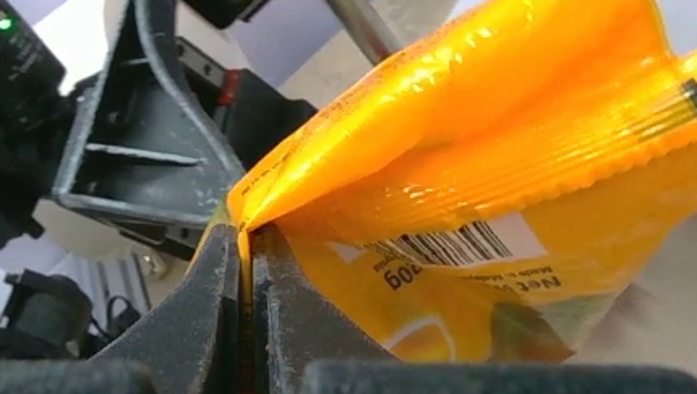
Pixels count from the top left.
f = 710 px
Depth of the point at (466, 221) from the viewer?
I'd say 13.0 centimetres.
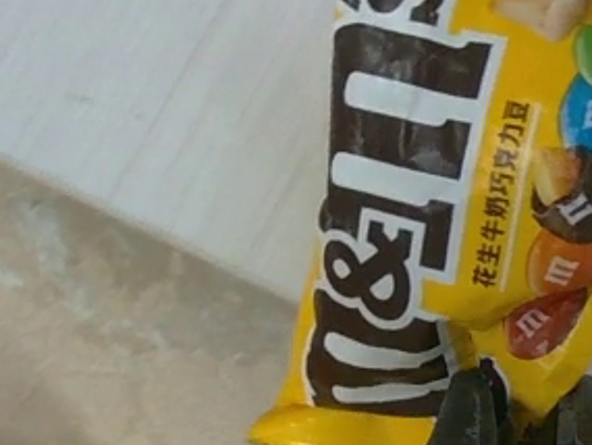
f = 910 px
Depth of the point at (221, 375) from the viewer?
I'd say 22.5 centimetres.
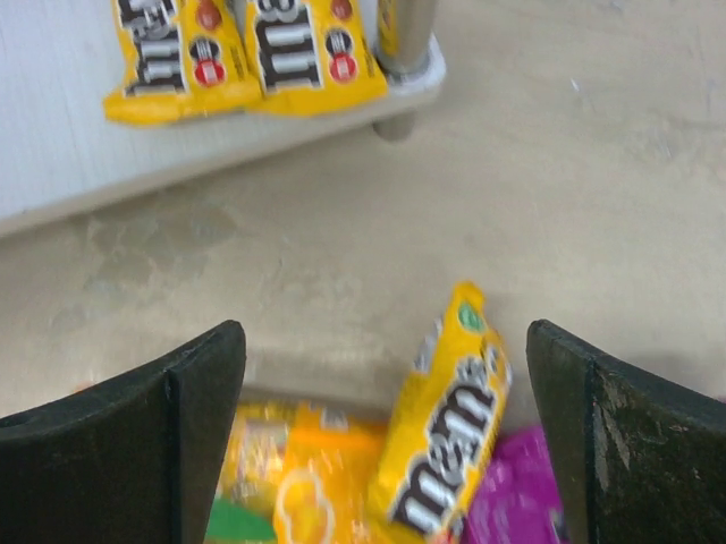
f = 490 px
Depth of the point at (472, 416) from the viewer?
I'd say 21.2 centimetres.
